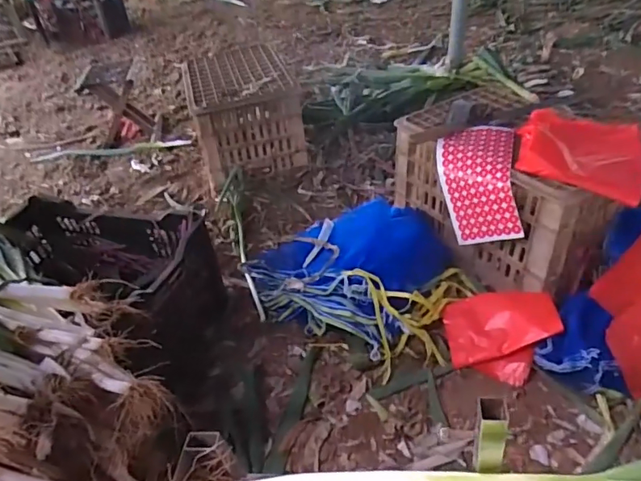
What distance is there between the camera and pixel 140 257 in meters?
1.150

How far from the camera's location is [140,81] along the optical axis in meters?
2.389

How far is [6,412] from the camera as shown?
2.109ft

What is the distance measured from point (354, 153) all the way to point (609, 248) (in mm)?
838

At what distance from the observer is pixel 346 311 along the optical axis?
1.037m

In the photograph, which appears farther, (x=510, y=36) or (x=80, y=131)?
(x=510, y=36)

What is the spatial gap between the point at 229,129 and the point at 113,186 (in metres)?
0.498

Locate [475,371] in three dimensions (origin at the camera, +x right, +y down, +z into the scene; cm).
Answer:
(30.8, 26.1, 99.0)

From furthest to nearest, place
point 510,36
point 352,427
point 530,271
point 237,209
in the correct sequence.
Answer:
point 510,36, point 237,209, point 530,271, point 352,427

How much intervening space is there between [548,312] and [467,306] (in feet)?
0.511

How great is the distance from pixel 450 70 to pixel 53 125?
1688 mm

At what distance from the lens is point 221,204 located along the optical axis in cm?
149.9

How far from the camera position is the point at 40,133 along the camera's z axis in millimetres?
2108

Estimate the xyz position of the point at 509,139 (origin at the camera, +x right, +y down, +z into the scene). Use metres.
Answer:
(0.411, -0.220, 1.079)

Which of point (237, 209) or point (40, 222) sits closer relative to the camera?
point (40, 222)

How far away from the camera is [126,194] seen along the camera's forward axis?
5.381 ft

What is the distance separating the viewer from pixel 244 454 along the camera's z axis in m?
0.927

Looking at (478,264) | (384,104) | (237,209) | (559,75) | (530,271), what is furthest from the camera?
(559,75)

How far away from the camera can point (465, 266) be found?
118.9 centimetres

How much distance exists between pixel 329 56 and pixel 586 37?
3.948ft

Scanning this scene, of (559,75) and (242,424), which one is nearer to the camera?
(242,424)

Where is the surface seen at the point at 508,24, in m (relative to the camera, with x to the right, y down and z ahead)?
(0.970, -1.116, 2.567)

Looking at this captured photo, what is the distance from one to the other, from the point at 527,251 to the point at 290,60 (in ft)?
5.917
